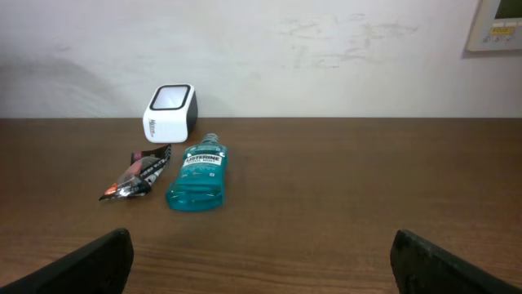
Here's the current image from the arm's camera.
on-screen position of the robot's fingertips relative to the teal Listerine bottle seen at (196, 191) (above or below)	below
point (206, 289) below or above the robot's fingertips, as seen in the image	below
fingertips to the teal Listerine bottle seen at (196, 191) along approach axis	22.4 cm
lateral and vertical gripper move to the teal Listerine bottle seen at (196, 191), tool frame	left by 8.4 cm / down by 13.1 cm
